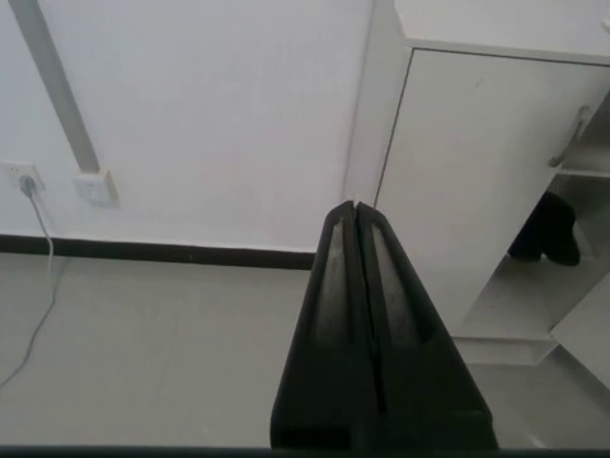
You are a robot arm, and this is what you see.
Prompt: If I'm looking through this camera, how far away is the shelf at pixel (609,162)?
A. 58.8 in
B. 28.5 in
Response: B. 28.5 in

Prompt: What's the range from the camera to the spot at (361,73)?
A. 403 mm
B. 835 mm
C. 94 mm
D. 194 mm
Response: B. 835 mm

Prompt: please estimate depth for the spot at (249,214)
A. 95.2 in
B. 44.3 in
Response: B. 44.3 in

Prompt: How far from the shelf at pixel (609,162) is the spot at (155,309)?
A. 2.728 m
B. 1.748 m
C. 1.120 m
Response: C. 1.120 m

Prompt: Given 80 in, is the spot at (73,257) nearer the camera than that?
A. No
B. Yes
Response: B. Yes

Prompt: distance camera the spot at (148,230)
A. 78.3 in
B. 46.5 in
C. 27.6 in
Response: B. 46.5 in

